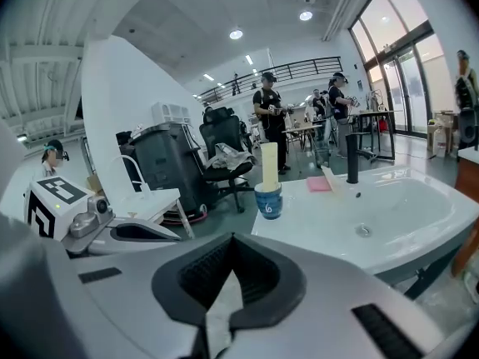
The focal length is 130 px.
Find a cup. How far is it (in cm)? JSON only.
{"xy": [269, 202], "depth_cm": 30.4}
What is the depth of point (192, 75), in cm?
471.8
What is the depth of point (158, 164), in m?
1.08
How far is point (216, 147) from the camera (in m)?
1.47
